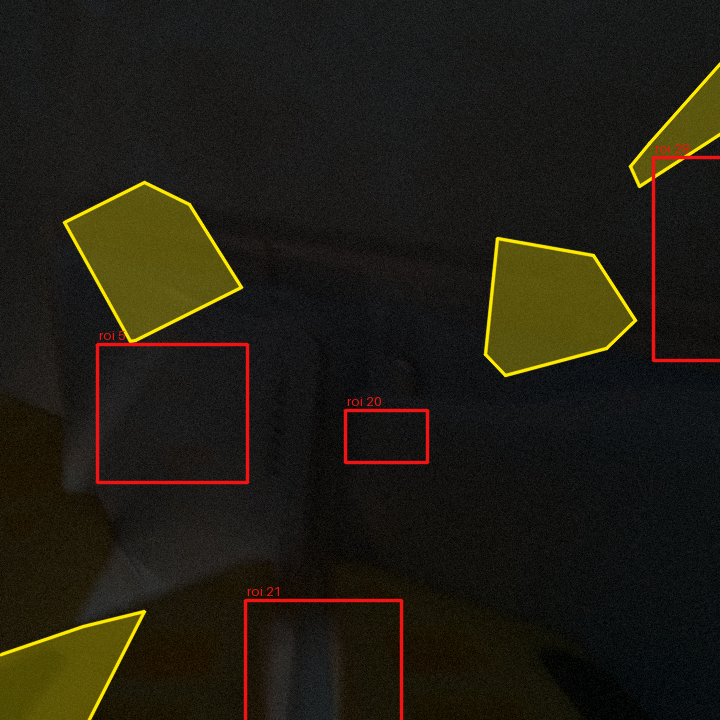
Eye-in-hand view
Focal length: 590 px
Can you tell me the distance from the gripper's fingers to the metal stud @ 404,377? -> around 39 mm
